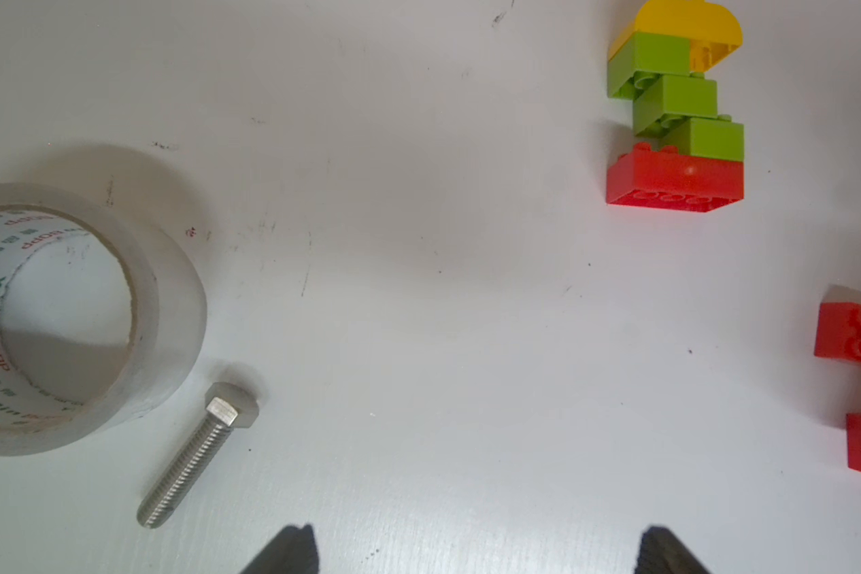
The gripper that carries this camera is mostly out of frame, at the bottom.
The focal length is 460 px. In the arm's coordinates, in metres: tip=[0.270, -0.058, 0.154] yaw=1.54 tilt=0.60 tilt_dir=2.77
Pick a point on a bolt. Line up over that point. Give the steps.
Bolt: at (231, 405)
Where the gripper would land: (416, 424)
Offset right in the image: about -0.083 m
Offset up in the image: about 0.014 m
Image right, in the arm's axes = (cos(yaw), sin(yaw)) = (cos(1.54), sin(1.54)) = (0.031, 1.000)
Image up, in the arm's axes = (-sin(yaw), cos(yaw)) = (-1.000, 0.031)
Move = offset right * image right + offset up * image up = -0.083 * (0.031, 1.000) + 0.014 * (-1.000, 0.031) = (-0.017, -0.083) m
Goal = tip + move = (0.270, -0.058) + (-0.017, -0.083) = (0.253, -0.141) m
Distance to move = sqrt((-0.017)^2 + (-0.083)^2) = 0.085 m
Lined up to begin with (within 0.02 m)? 0.085 >= 0.02, so no
